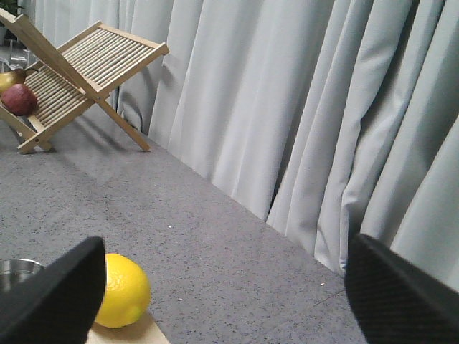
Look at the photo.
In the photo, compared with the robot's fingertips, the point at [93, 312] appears lower.
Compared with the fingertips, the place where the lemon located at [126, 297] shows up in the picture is lower.
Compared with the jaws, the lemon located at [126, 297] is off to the left.
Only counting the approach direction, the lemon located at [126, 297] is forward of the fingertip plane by 6.9 inches.
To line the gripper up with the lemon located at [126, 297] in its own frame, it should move 3.9 inches to the left and 6.6 inches down.
